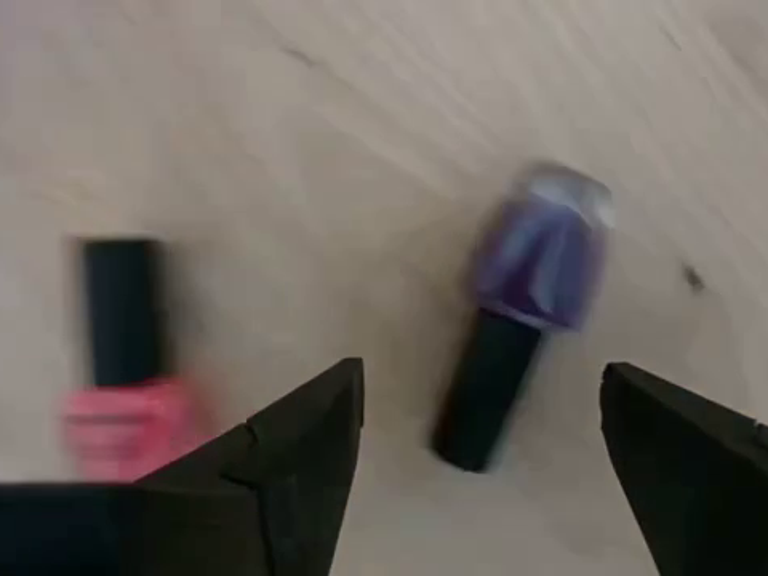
Looking from the camera, where would a wedge on the pink bottle at <117, 376> stop it from drifting sideways into the purple bottle at <514, 327>, left or right?
(a) left (b) right
(b)
Assuming the lens faces south, is the purple bottle at <514, 327> west or east of the pink bottle at <117, 376>?
(a) west (b) east
(a)
